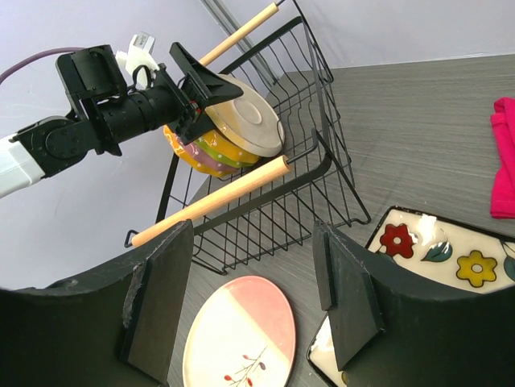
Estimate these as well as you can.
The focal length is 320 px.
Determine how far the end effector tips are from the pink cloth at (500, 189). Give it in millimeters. 345 millimeters
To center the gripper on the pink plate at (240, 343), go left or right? Left
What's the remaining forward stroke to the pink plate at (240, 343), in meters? 0.045 meters
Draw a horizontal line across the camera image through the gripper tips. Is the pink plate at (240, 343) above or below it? Below
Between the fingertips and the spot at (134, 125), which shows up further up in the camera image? The spot at (134, 125)
